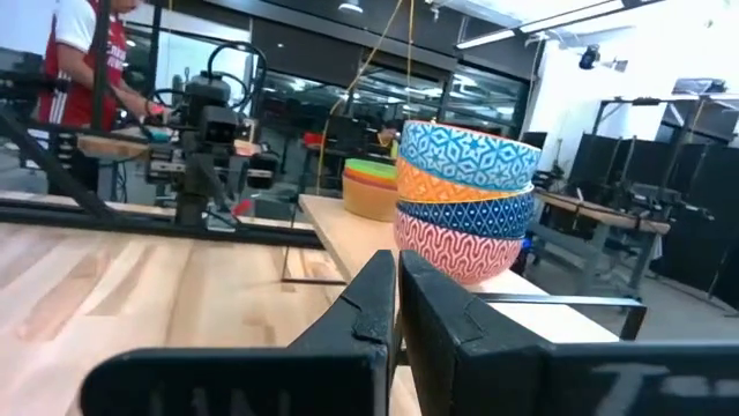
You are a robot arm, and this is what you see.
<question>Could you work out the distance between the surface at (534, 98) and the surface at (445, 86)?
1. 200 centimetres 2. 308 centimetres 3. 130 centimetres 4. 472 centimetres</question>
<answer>3.</answer>
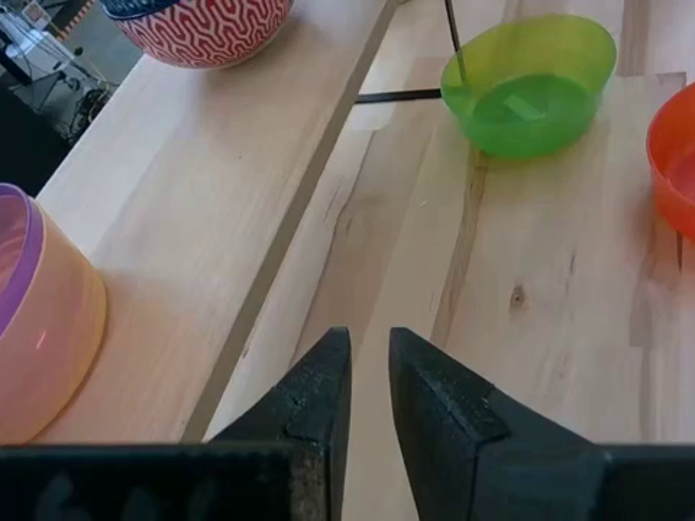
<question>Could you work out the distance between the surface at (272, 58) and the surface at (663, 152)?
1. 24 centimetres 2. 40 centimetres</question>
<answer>1.</answer>
